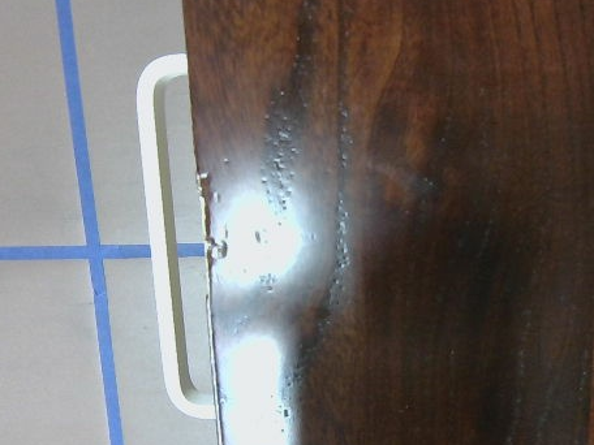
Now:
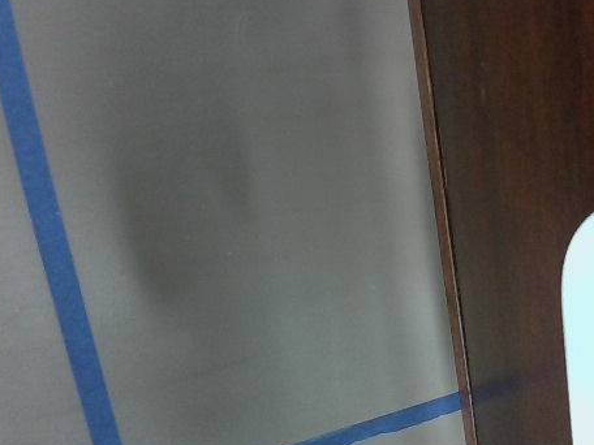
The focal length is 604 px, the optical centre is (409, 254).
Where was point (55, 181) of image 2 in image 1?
[77, 57]
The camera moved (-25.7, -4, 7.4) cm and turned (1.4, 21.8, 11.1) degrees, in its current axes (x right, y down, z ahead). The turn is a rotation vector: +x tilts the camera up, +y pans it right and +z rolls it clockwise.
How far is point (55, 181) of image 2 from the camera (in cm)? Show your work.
Match in image 1: (77, 57)
Lens distortion: small
With the camera's turn undone = (77, 57) rotated by (-1.4, -21.8, -11.1) degrees = (-371, 120)
Disparity in x = -371 - 55 = -426 px
Pixels from centre = -371 - 409 = -780 px
Depth = (focal length * move right - pixels from centre * move ahead) / disparity = (604 * (-25.7) - (-780) * 7.4) / (-426) = (-15522.8 - (-5772)) / (-426) = -9750.8 / (-426) = 22.9 cm
